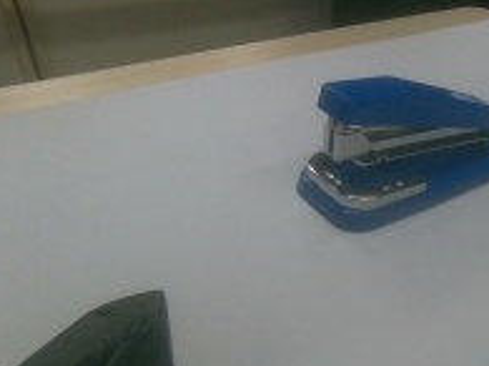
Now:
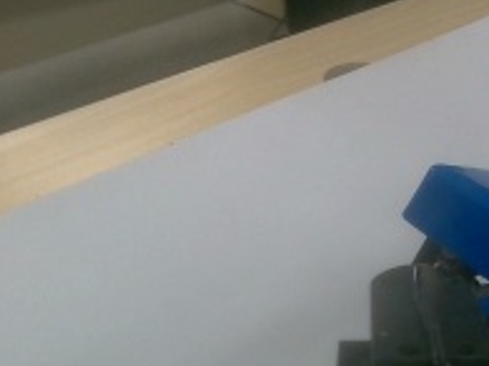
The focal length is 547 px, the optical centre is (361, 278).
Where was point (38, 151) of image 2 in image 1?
[145, 75]
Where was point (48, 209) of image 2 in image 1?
[157, 88]
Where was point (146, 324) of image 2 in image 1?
[212, 136]
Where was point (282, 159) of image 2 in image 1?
[302, 79]
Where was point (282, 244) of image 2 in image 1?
[295, 114]
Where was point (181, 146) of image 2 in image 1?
[239, 69]
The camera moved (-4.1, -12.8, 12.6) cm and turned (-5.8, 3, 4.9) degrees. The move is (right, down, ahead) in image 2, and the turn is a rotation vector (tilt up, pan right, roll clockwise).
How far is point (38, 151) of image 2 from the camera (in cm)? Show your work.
In image 1: (145, 75)
Lens distortion: small
Corrected for the turn = (145, 75) rotated by (5.8, -3, -4.9) degrees = (81, 26)
Disparity in y = 26 - 151 = -125 px
Pixels from centre = 26 - 278 = -252 px
Depth = (focal length · move down - pixels from centre · move ahead) / disparity = (547 · (-12.8) - (-252) · 12.6) / (-125) = (-7001.6 - (-3175.2)) / (-125) = -3826.4 / (-125) = 30.6 cm
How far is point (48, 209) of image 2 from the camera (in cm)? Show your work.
In image 1: (157, 88)
Lens distortion: small
Corrected for the turn = (157, 88) rotated by (5.8, -3, -4.9) degrees = (95, 39)
Disparity in y = 39 - 209 = -170 px
Pixels from centre = 39 - 278 = -239 px
Depth = (focal length · move down - pixels from centre · move ahead) / disparity = (547 · (-12.8) - (-239) · 12.6) / (-170) = (-7001.6 - (-3011.4)) / (-170) = -3990.2 / (-170) = 23.5 cm
